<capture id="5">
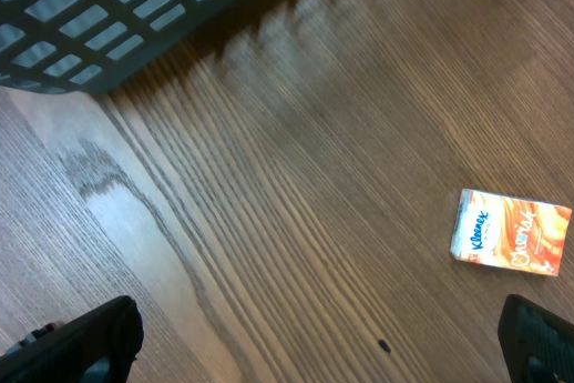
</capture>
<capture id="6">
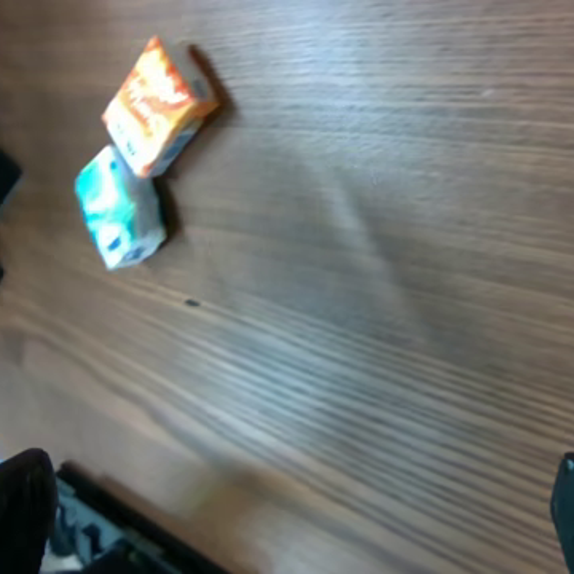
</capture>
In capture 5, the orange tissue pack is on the right.
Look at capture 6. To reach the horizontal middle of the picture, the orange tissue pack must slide right.
